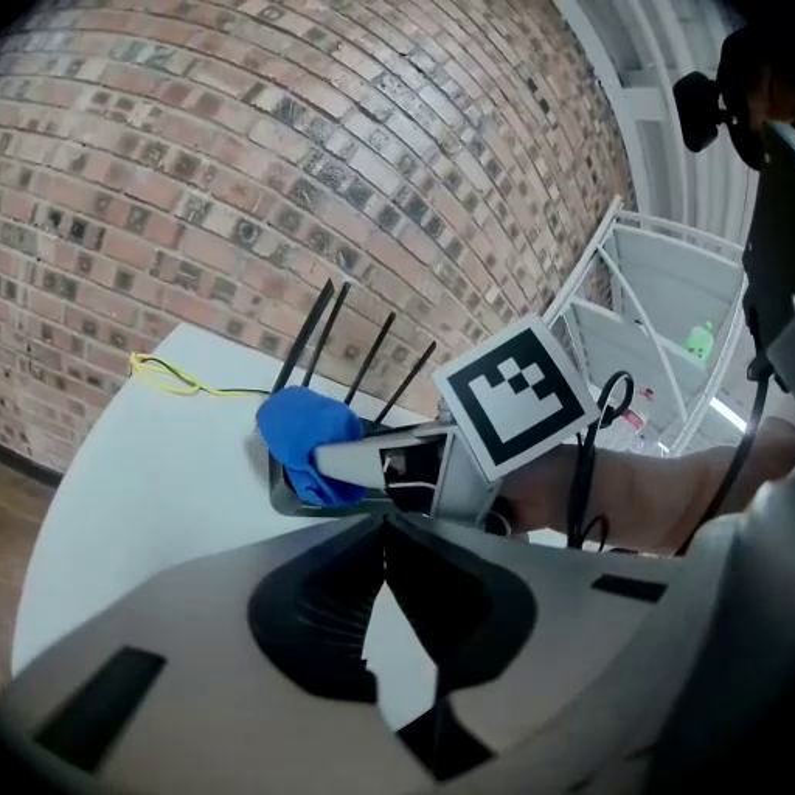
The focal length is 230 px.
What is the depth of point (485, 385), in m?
0.112
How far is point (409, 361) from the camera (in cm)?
68.5
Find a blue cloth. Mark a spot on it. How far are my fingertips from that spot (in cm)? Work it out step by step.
Where the fingertips would meet: at (399, 502), depth: about 11.0 cm
Blue cloth: at (298, 421), depth: about 19.6 cm
Forward = object depth - fingertip depth = 19.6 - 11.0 = 8.6 cm
Right of the fingertips: about -8.2 cm
Down from the fingertips: about -3.0 cm
Distance = sqrt(forward^2 + right^2 + down^2) = sqrt(8.6^2 + (-8.2)^2 + (-3.0)^2) = 12.3 cm
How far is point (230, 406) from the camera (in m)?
0.309
